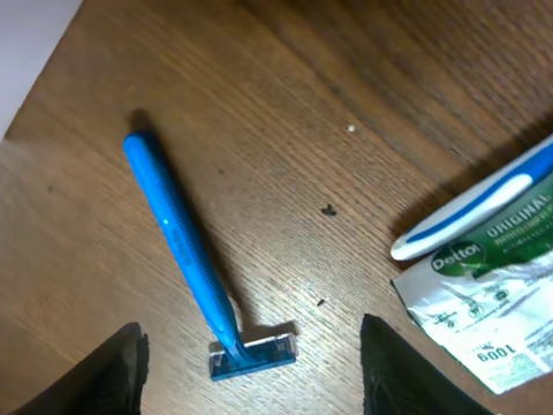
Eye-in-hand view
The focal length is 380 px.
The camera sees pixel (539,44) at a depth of 12.3 centimeters.
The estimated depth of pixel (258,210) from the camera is 14.8 centimeters.
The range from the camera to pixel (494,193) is 13.0 centimeters.
